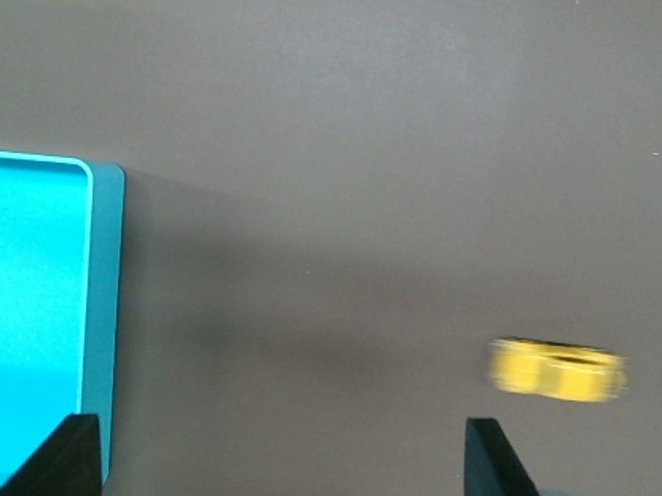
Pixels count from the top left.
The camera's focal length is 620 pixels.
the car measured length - 5.0 inches
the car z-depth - 22.4 inches
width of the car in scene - 2.0 inches
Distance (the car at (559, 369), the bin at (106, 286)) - 16.3 inches
